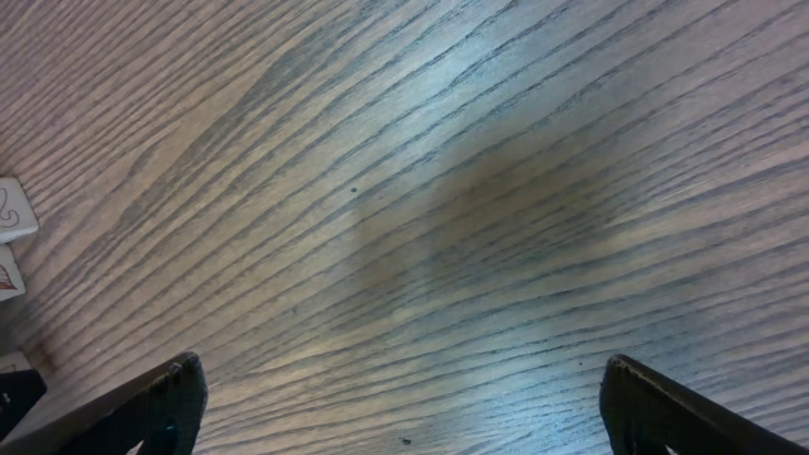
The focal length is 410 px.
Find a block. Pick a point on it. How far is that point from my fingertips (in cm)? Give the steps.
Where the fingertips would meet: at (400, 376), depth: about 9.5 cm
Block: at (23, 215), depth: about 21.3 cm
Ahead = object depth - fingertip depth = 21.3 - 9.5 = 11.8 cm
Right of the fingertips: about -19.8 cm
Down from the fingertips: about -4.0 cm
Distance = sqrt(ahead^2 + right^2 + down^2) = sqrt(11.8^2 + (-19.8)^2 + (-4.0)^2) = 23.4 cm
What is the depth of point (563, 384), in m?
0.171
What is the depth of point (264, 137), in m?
0.177
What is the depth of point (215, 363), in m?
0.211
